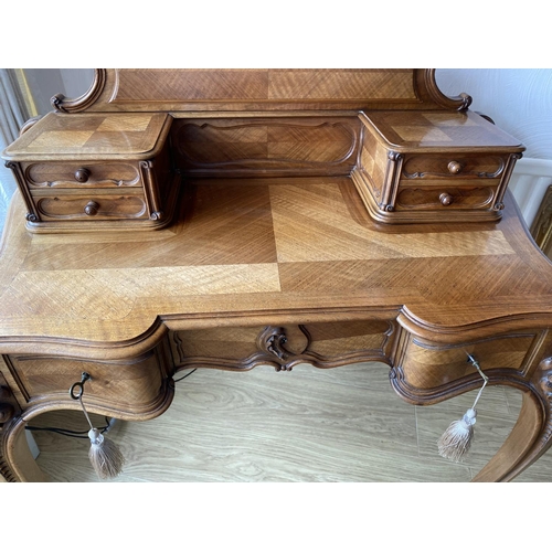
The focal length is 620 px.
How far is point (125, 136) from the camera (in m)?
1.309
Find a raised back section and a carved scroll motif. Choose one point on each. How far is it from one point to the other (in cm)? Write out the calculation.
Raised back section: pixel (261, 92), depth: about 141.0 cm
Carved scroll motif: pixel (84, 98), depth: about 139.4 cm
Difference across the image: about 39.7 cm
Depth difference = 141.0 - 139.4 = 1.6 cm
Total distance = sqrt(difference across the image^2 + depth difference^2) = sqrt(39.7^2 + 1.6^2) = 39.7 cm
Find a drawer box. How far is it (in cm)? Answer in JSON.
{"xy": [285, 345], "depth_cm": 124.2}
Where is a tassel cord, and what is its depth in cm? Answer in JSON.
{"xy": [481, 375], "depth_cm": 124.0}
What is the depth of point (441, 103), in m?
1.467
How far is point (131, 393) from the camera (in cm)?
118.4
